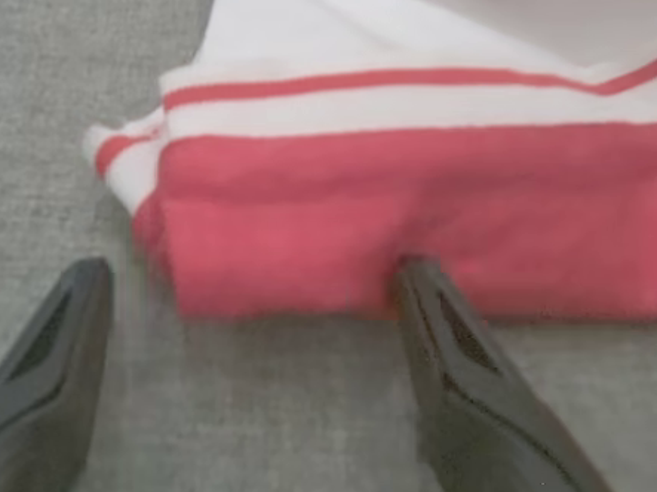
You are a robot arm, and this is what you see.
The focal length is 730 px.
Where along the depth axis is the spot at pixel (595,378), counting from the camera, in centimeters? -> Roughly 11.4 centimeters from the viewpoint.
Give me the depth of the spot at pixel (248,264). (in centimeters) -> Maybe 10.0 centimeters.
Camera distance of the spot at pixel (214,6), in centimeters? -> About 14.7 centimeters.
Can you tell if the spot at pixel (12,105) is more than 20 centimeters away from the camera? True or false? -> false
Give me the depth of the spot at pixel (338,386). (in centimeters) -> Maybe 10.4 centimeters.
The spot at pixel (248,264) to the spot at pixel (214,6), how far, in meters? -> Close to 0.072 meters.
